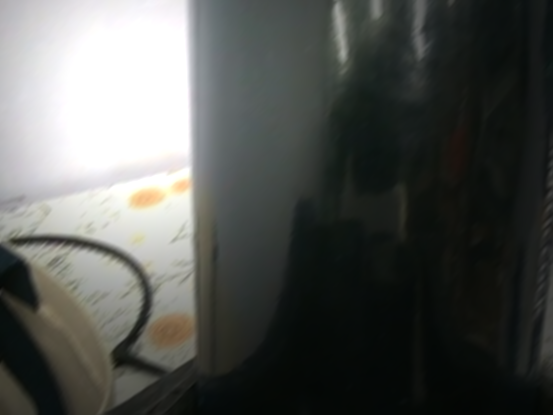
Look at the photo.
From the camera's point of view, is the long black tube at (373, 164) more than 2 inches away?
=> yes
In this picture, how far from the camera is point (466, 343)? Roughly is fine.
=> 4 inches
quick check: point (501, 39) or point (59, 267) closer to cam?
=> point (501, 39)
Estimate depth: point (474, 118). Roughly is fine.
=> 3 inches
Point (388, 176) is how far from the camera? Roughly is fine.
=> 4 inches
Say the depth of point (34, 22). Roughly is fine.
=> 26 inches
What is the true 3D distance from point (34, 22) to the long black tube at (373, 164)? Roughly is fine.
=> 25 inches
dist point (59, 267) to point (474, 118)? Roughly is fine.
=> 24 inches
